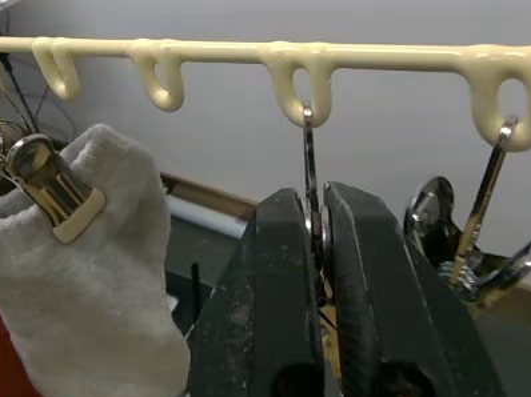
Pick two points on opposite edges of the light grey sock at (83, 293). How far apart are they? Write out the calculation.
True size ~ 6.4 cm
Endpoints: (11, 336), (165, 246)
Size in the image = sqrt((165 - 11)**2 + (336 - 246)**2) = 178 px
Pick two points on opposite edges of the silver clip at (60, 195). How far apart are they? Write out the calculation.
True size ~ 3.4 cm
Endpoints: (12, 145), (88, 224)
Size in the image = sqrt((88 - 12)**2 + (224 - 145)**2) = 110 px
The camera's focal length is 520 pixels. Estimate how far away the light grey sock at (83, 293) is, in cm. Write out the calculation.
Distance = focal length * true size / size in the image = 520 * 6.4 / 178 = 18.7 cm
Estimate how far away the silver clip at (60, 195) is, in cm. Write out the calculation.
Distance = focal length * true size / size in the image = 520 * 3.4 / 110 = 16.1 cm
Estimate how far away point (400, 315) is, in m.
0.065
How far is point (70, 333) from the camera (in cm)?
19.5
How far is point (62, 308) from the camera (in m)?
0.181
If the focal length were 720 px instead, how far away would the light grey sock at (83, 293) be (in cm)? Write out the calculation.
Distance = focal length * true size / size in the image = 720 * 6.4 / 178 = 25.9 cm
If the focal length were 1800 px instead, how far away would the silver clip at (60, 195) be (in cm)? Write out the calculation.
Distance = focal length * true size / size in the image = 1800 * 3.4 / 110 = 55.6 cm
